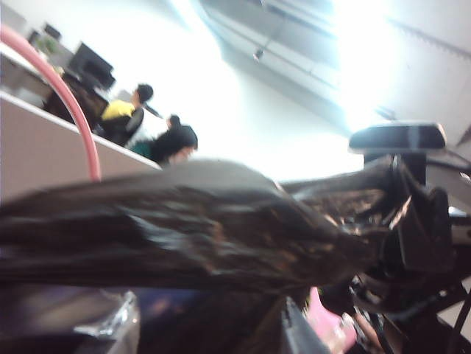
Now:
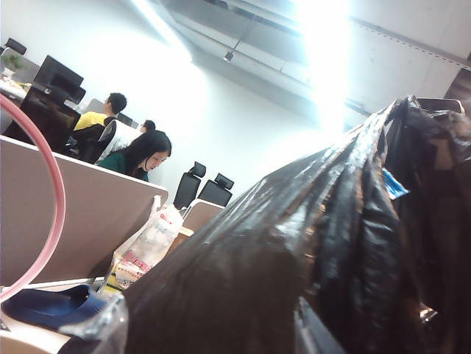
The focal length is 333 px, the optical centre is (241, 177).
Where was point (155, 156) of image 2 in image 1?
[183, 150]
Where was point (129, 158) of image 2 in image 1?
[155, 151]
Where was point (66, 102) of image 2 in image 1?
[96, 89]
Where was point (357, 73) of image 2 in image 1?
[391, 78]
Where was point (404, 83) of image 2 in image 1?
[440, 92]
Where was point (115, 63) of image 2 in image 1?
[145, 55]
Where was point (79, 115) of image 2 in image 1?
[108, 104]
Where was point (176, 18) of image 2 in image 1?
[209, 12]
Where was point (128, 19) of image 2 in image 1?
[161, 12]
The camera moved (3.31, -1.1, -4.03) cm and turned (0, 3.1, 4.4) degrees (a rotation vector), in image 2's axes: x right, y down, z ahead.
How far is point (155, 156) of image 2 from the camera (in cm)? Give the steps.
In image 1: (183, 150)
Lens distortion: small
Corrected for the turn = (183, 150) rotated by (0, -3.1, -4.4) degrees = (162, 155)
Shift in x = 162 - 155 = 7 px, too small to triangulate
Depth ≈ 203.5 cm
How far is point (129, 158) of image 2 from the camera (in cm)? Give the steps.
In image 1: (155, 151)
Lens distortion: small
Corrected for the turn = (155, 151) rotated by (0, -3.1, -4.4) degrees = (134, 158)
Shift in x = 134 - 129 = 5 px, too small to triangulate
Depth ≈ 201.3 cm
